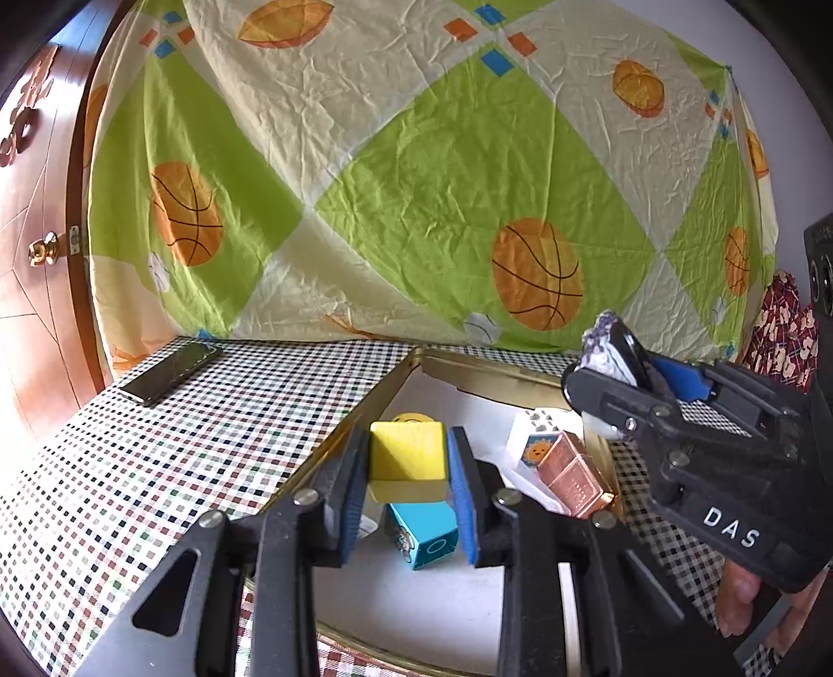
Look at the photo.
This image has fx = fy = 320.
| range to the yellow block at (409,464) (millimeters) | 101 |
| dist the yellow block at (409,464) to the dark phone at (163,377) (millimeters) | 385 |
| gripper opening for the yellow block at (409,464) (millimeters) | 26 |
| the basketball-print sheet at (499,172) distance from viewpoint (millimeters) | 348 |
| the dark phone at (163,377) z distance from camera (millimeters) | 322 |
